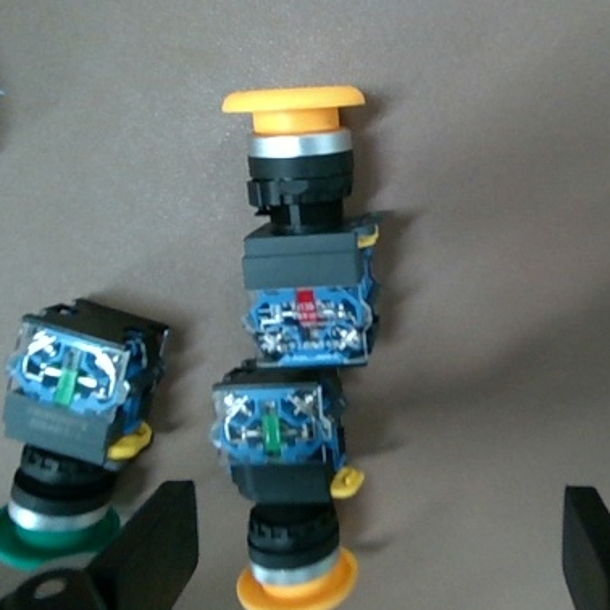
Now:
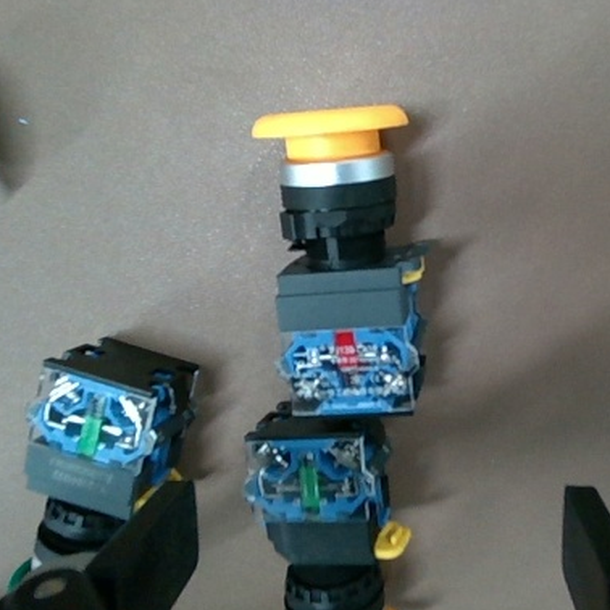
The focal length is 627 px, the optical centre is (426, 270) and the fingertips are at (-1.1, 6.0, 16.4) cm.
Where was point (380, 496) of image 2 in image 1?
[336, 442]
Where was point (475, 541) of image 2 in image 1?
[424, 486]
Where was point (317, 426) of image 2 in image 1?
[278, 377]
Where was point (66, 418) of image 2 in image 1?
[43, 371]
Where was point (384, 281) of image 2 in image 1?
[342, 245]
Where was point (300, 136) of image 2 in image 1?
[266, 111]
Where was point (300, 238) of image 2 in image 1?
[266, 204]
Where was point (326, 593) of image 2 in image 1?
[286, 529]
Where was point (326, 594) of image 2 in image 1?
[286, 530]
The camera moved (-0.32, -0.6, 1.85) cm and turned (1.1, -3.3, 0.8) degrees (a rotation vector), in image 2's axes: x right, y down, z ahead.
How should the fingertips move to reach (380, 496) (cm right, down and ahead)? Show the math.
In image 1: (336, 442)
Lens distortion: small
Without the rotation = (336, 442) rotated by (-1.1, 3.3, -0.8) degrees = (375, 455)
Disparity in y = 455 - 496 = -41 px
Pixels from centre = 455 - 270 = 185 px
Depth = (focal length · move down - pixels from centre · move ahead) / disparity = (627 · (-0.6) - 185 · 1.85) / (-41) = (-376.2 - 342.25) / (-41) = -718.45 / (-41) = 17.5 cm
Right of the camera = (x - centre x) · depth / focal length = (380 - 426) · 17.5 / 627 = -1.3 cm
Down from the camera = (y - centre y) · depth / focal length = (496 - 270) · 17.5 / 627 = 6.3 cm
From the fingertips = (right, down, depth) - fingertips = (-1.3, 6.3, 17.5) - (-1.1, 6.0, 16.4) = (-0.2, 0.3, 1.1) cm
Between the fingers? maybe
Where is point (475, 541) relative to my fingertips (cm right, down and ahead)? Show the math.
In image 1: (424, 486)
Lens distortion: small
Without the rotation = (424, 486) rotated by (-1.1, 3.3, -0.8) degrees = (463, 500)
Disparity in y = 500 - 541 = -41 px
Pixels from centre = 500 - 270 = 230 px
Depth = (focal length · move down - pixels from centre · move ahead) / disparity = (627 · (-0.6) - 230 · 1.85) / (-41) = (-376.2 - 425.5) / (-41) = -801.7 / (-41) = 19.6 cm
Right of the camera = (x - centre x) · depth / focal length = (475 - 426) · 19.6 / 627 = 1.5 cm
Down from the camera = (y - centre y) · depth / focal length = (541 - 270) · 19.6 / 627 = 8.5 cm
From the fingertips = (right, down, depth) - fingertips = (1.5, 8.5, 19.6) - (-1.1, 6.0, 16.4) = (2.6, 2.5, 3.2) cm
Between the fingers? no
